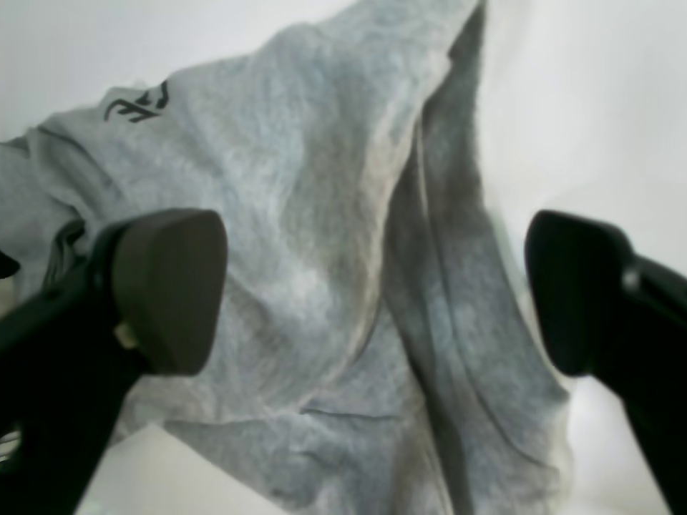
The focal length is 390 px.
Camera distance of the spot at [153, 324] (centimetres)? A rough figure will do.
7

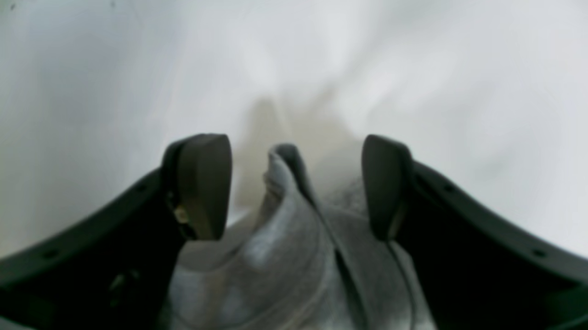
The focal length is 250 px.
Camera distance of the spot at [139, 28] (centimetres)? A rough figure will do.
16

